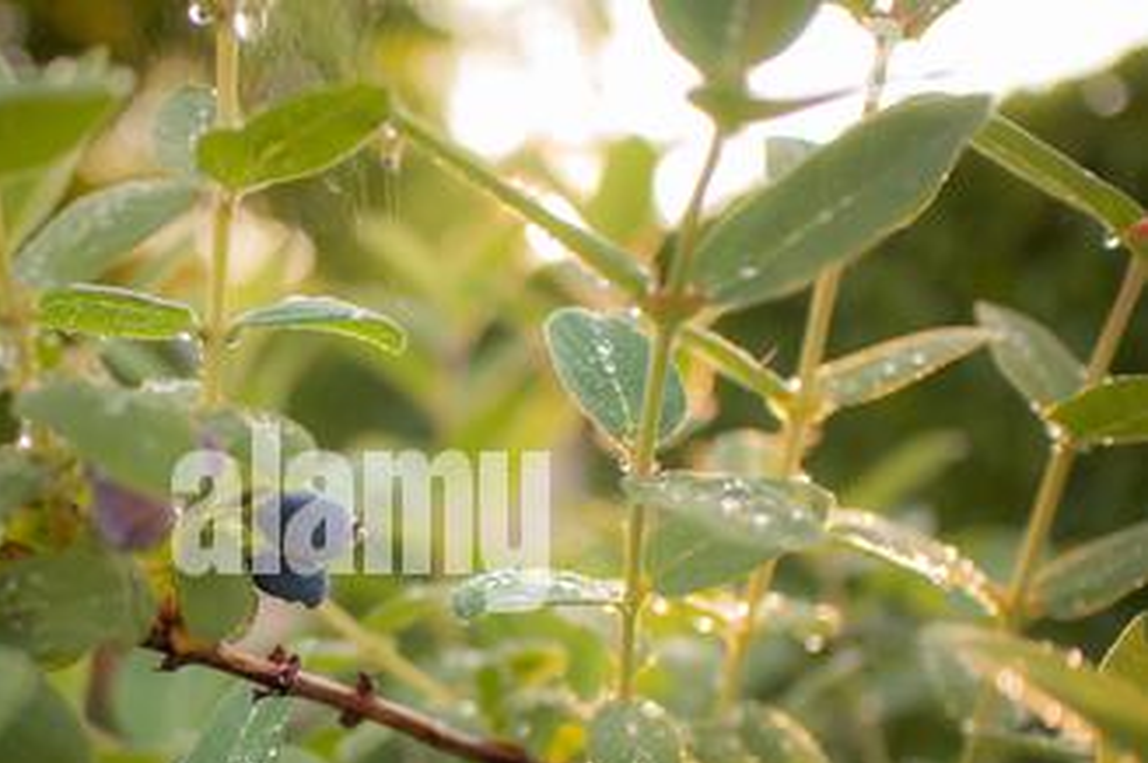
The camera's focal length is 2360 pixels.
What is the distance between the camera and the green stem located at (652, 414)?
Answer: 26.5 centimeters
Compute the depth of pixel (904, 190) in camera coordinates.
Answer: 23.9 centimeters
Determine the distance from the green stem located at (652, 414) to pixel (239, 148).
Answer: 5.5 centimeters
Is it more than 58 centimeters from the camera to pixel (344, 110)? Answer yes or no.
Answer: No
What distance is pixel (239, 148) from the camera at?
Answer: 25.3 centimeters
What is the depth value of pixel (36, 460)?
Answer: 24.7 centimeters
